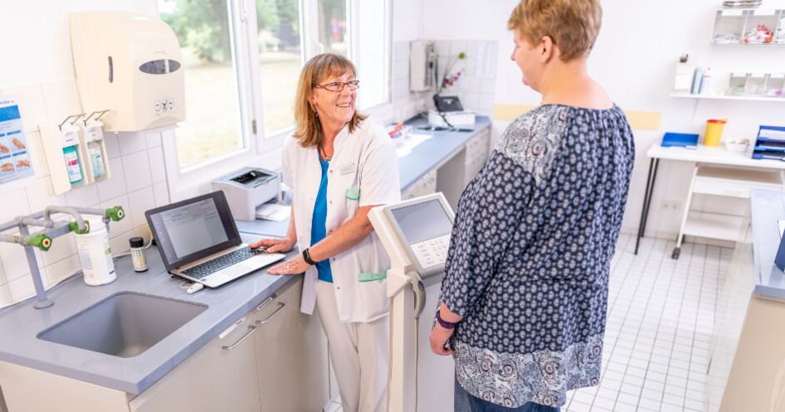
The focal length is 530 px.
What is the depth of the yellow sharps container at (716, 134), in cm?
401.2
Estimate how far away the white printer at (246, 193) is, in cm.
244.1
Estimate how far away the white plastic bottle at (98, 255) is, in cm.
179.1
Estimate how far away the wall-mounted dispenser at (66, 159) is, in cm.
174.5
